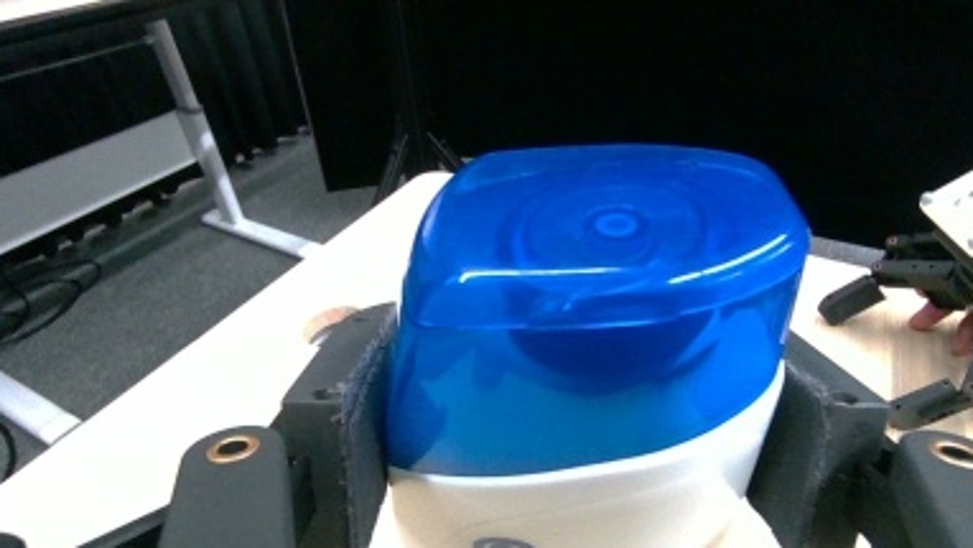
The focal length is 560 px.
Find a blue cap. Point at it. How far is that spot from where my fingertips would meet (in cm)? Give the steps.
Where the fingertips would meet: at (554, 342), depth ≈ 11.4 cm
Blue cap: at (602, 276), depth ≈ 6.2 cm
Forward = object depth - fingertip depth = 6.2 - 11.4 = -5.2 cm
Right of the fingertips ≈ 0.1 cm
Down from the fingertips ≈ -1.1 cm
Straight-line distance = √(forward² + right² + down²) = √((-5.2)² + 0.1² + (-1.1)²) = 5.3 cm
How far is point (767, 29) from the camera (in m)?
0.862
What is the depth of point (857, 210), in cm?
92.9
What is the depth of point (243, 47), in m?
1.968
